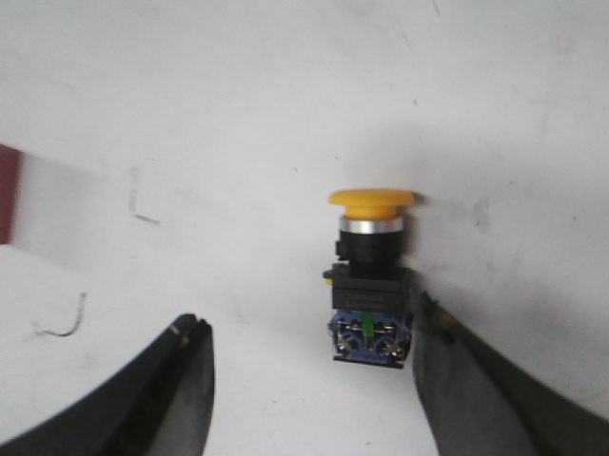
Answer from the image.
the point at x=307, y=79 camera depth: 240 millimetres.
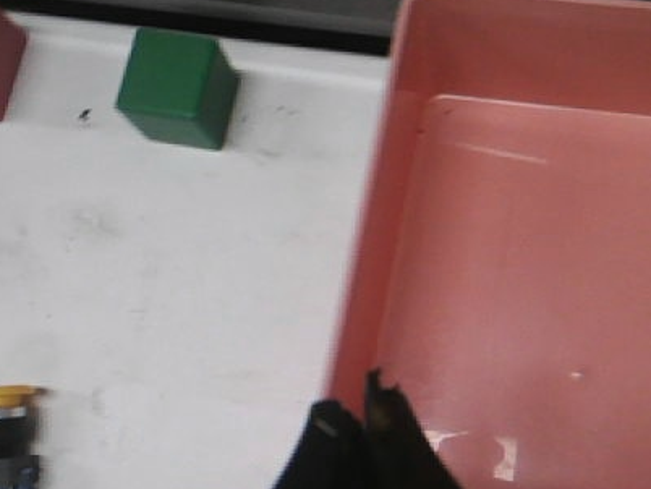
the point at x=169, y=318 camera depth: 460 millimetres.
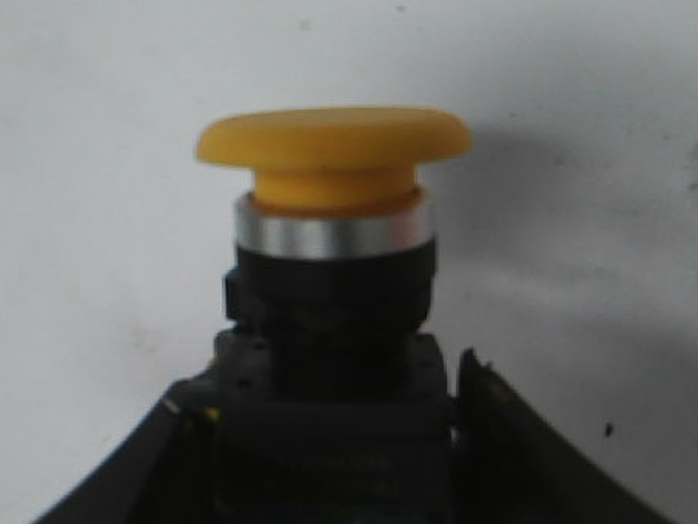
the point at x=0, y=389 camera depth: 204 millimetres.
